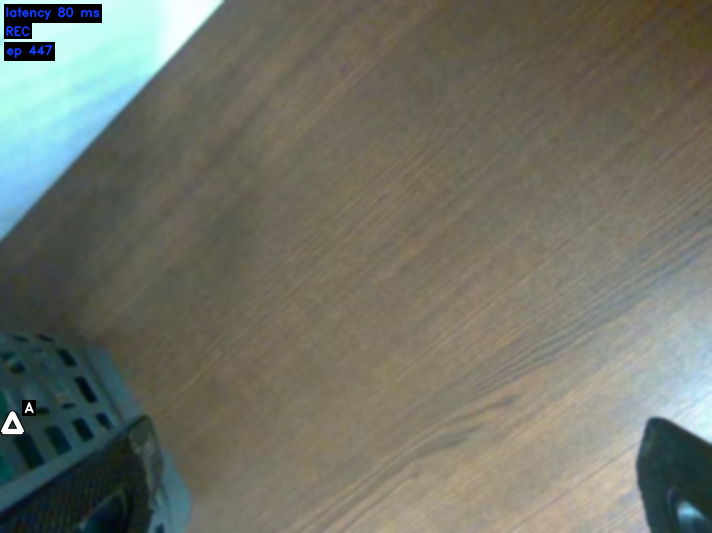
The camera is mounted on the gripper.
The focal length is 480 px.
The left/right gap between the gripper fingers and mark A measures 26.5 centimeters to the left.
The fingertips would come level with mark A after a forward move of 17.6 centimeters.
